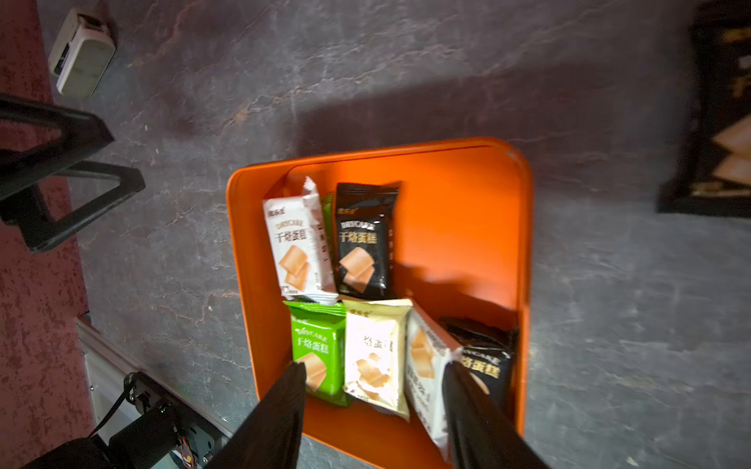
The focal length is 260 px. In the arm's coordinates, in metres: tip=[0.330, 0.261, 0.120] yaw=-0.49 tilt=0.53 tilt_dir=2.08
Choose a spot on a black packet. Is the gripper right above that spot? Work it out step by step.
Black packet: pixel (363, 213)
Going straight down, the gripper lands at: (438, 279)
Error right in the picture ≈ -0.053 m
Error up in the picture ≈ 0.043 m
Picture right, in the arm's axes = (cos(yaw), sin(yaw)) = (cos(-0.49), sin(-0.49)) = (0.882, -0.471)
Picture up, in the arm's axes = (-sin(yaw), cos(yaw)) = (0.471, 0.882)
Move = error right · picture right + error up · picture up = -0.053 · (0.882, -0.471) + 0.043 · (0.471, 0.882) = (-0.026, 0.063) m
Goal = tip + move = (0.330, 0.261) + (-0.026, 0.063) = (0.304, 0.324) m
Length of the move = √((-0.026)² + 0.063²) = 0.068 m
Lined up (within 0.02 m)? 0.068 ≥ 0.02, so no
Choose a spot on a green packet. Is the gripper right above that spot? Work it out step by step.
Green packet: pixel (319, 321)
Going straight down, the gripper lands at: (438, 279)
Error right in the picture ≈ -0.085 m
Error up in the picture ≈ -0.038 m
Picture right, in the arm's axes = (cos(yaw), sin(yaw)) = (cos(-0.49), sin(-0.49)) = (0.882, -0.471)
Picture up, in the arm's axes = (-sin(yaw), cos(yaw)) = (0.471, 0.882)
Move = error right · picture right + error up · picture up = -0.085 · (0.882, -0.471) + (-0.038) · (0.471, 0.882) = (-0.093, 0.007) m
Goal = tip + move = (0.330, 0.261) + (-0.093, 0.007) = (0.237, 0.268) m
Length of the move = √((-0.093)² + 0.007²) = 0.093 m
Lined up (within 0.02 m)? 0.093 ≥ 0.02, so no
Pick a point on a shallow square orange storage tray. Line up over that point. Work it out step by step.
Shallow square orange storage tray: pixel (462, 215)
Going straight down, the gripper lands at: (438, 279)
Error right in the picture ≈ 0.014 m
Error up in the picture ≈ 0.045 m
Picture right, in the arm's axes = (cos(yaw), sin(yaw)) = (cos(-0.49), sin(-0.49)) = (0.882, -0.471)
Picture up, in the arm's axes = (-sin(yaw), cos(yaw)) = (0.471, 0.882)
Move = error right · picture right + error up · picture up = 0.014 · (0.882, -0.471) + 0.045 · (0.471, 0.882) = (0.034, 0.033) m
Goal = tip + move = (0.330, 0.261) + (0.034, 0.033) = (0.364, 0.294) m
Length of the move = √(0.034² + 0.033²) = 0.047 m
Lined up to begin with (within 0.02 m)? 0.047 ≥ 0.02, so no
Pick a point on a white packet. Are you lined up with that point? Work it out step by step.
White packet: pixel (293, 215)
Going straight down, the gripper lands at: (438, 279)
Error right in the picture ≈ -0.104 m
Error up in the picture ≈ 0.040 m
Picture right, in the arm's axes = (cos(yaw), sin(yaw)) = (cos(-0.49), sin(-0.49)) = (0.882, -0.471)
Picture up, in the arm's axes = (-sin(yaw), cos(yaw)) = (0.471, 0.882)
Move = error right · picture right + error up · picture up = -0.104 · (0.882, -0.471) + 0.040 · (0.471, 0.882) = (-0.073, 0.084) m
Goal = tip + move = (0.330, 0.261) + (-0.073, 0.084) = (0.257, 0.345) m
Length of the move = √((-0.073)² + 0.084²) = 0.111 m
Lined up (within 0.02 m)? 0.111 ≥ 0.02, so no
